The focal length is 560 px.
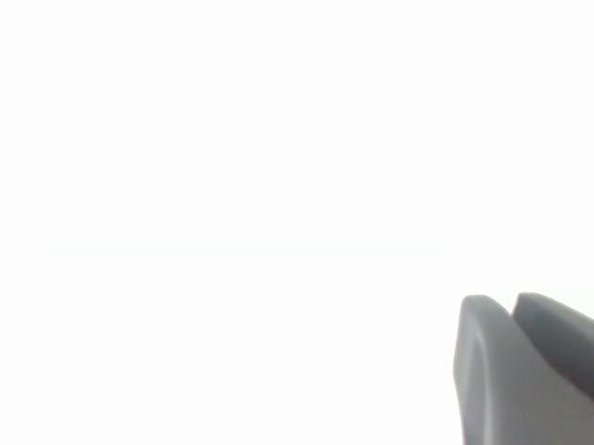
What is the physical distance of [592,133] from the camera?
0.513 m
